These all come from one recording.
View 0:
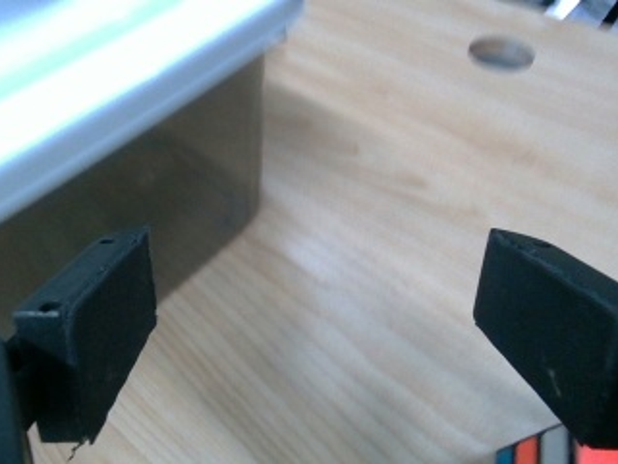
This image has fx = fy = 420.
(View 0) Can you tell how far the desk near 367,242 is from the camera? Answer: approx. 24.0 centimeters
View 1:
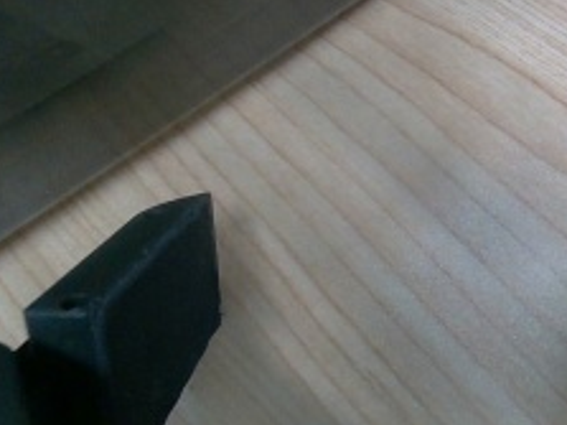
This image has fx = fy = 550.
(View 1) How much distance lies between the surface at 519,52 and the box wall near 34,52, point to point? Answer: approx. 9.8 centimeters
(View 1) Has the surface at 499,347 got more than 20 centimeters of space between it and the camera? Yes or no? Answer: no
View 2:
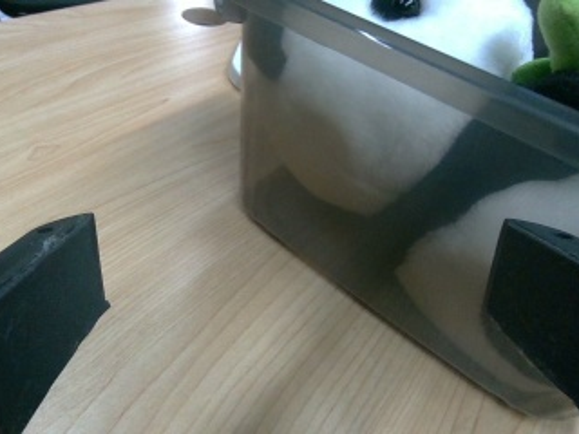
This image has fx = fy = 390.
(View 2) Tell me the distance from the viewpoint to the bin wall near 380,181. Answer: approx. 16.1 centimeters
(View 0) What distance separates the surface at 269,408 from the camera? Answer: approx. 18.7 centimeters
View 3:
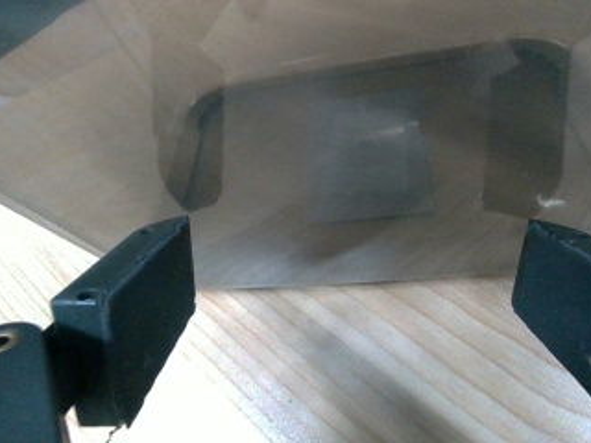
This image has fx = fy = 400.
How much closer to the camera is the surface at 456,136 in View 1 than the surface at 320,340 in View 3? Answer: 2.2 centimeters
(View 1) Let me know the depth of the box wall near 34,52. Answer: approx. 8.9 centimeters
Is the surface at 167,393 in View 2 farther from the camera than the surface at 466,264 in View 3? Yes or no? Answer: yes
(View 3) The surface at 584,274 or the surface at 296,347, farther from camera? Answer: the surface at 296,347
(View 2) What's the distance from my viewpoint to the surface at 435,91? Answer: approx. 11.0 centimeters
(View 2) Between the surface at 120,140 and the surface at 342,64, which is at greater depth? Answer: the surface at 120,140
